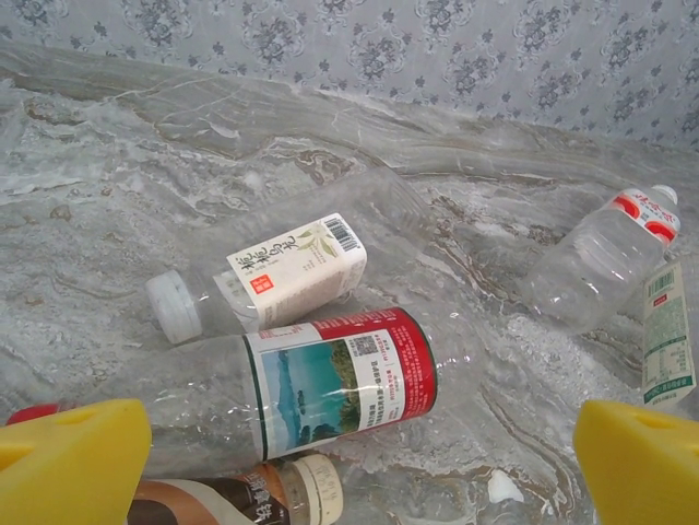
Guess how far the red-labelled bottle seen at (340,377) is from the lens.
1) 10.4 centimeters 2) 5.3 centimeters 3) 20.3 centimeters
3)
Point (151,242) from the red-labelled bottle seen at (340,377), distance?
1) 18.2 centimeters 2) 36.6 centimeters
1)
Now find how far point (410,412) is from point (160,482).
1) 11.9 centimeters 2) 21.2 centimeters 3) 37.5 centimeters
1)
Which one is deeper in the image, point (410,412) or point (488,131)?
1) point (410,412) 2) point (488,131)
2)
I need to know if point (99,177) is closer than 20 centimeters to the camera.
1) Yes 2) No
2)
